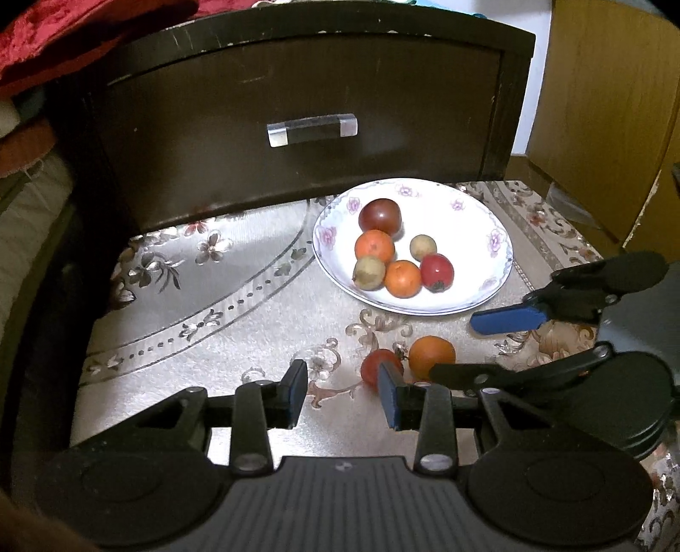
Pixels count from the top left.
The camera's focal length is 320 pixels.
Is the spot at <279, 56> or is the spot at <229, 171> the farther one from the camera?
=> spot at <229, 171>
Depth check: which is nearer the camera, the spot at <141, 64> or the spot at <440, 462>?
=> spot at <440, 462>
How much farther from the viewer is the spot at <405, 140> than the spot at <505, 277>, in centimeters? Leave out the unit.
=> 9.4
